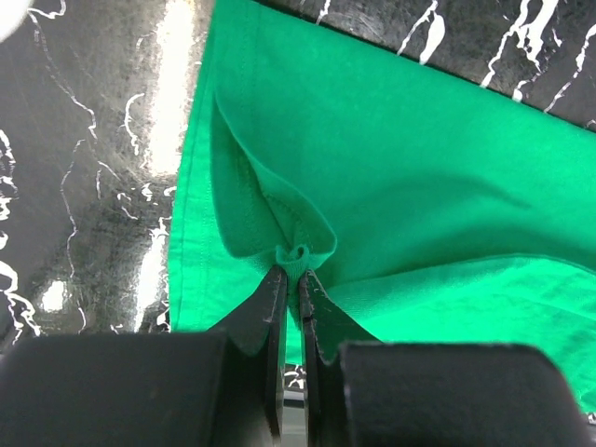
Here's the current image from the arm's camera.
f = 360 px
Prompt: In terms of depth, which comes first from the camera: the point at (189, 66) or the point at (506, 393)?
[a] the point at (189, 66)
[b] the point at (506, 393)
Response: [b] the point at (506, 393)

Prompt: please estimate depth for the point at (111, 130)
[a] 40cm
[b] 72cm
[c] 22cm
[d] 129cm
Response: [c] 22cm

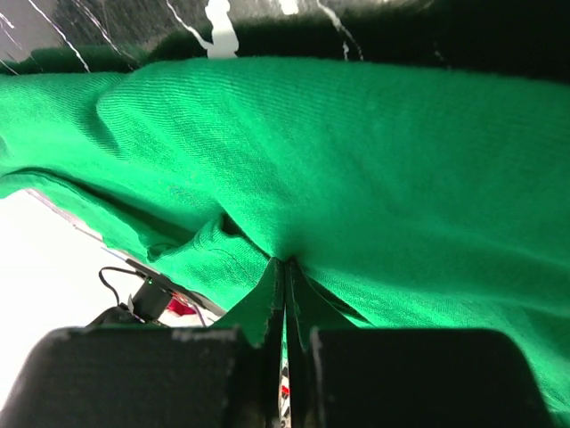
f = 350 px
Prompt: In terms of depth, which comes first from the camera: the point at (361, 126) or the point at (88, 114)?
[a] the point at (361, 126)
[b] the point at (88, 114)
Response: [a] the point at (361, 126)

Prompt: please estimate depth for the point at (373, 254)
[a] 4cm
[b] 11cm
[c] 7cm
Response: [b] 11cm

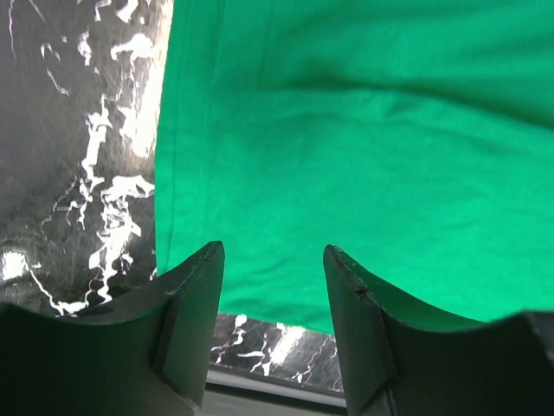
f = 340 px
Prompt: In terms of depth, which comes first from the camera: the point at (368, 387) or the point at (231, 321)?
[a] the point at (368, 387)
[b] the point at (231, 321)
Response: [a] the point at (368, 387)

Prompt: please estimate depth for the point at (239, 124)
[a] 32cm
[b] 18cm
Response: [b] 18cm

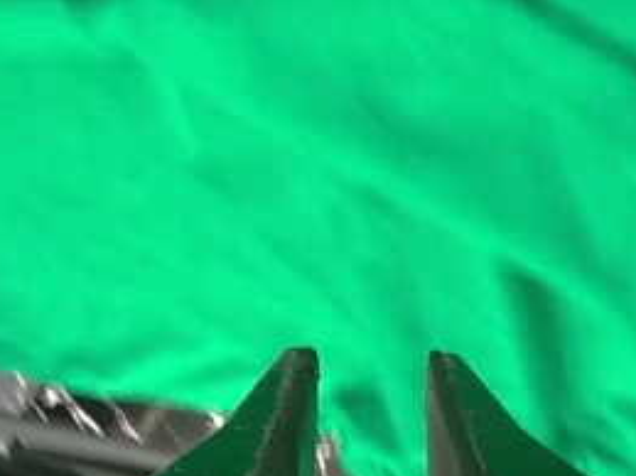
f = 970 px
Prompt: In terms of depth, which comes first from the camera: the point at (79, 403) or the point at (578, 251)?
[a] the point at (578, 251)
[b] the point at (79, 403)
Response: [a] the point at (578, 251)

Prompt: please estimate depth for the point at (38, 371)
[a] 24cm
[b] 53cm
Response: [b] 53cm

